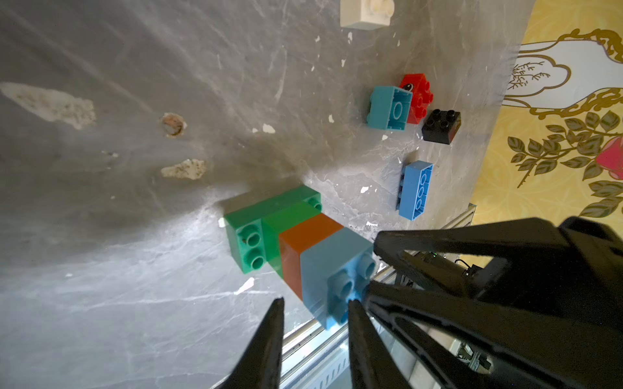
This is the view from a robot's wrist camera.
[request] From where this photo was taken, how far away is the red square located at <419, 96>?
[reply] Depth: 21 centimeters.
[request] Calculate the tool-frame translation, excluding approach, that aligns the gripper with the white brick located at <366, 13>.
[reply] To line the gripper up with the white brick located at <366, 13> in its own frame, it should move 3 centimeters to the right and 12 centimeters up.
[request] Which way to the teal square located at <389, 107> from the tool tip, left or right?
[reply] That's right.
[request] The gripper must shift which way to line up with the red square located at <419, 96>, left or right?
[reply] Should be right.
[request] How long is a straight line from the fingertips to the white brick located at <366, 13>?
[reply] 16 centimeters from the fingertips.
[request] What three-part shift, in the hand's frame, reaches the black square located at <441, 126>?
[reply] Head 15 centimeters to the right, 3 centimeters up and 19 centimeters forward.
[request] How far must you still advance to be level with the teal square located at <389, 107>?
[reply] Around 12 centimeters forward.
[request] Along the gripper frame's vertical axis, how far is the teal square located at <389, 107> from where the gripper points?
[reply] The TCP, moving up or down in the end effector's frame to center on the teal square located at <389, 107>, needs to go 6 centimeters up.
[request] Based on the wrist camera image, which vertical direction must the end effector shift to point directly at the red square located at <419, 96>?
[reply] Move the hand up.
